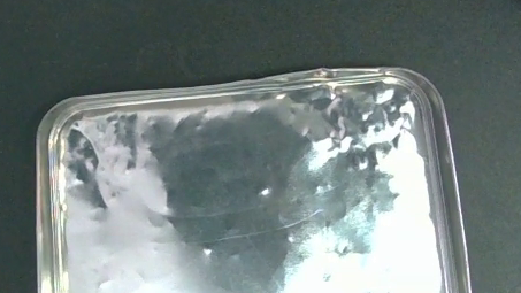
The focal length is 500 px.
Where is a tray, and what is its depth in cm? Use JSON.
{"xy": [252, 259], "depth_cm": 22.6}
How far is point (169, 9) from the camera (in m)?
0.245
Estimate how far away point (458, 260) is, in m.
0.219
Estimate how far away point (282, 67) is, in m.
0.237
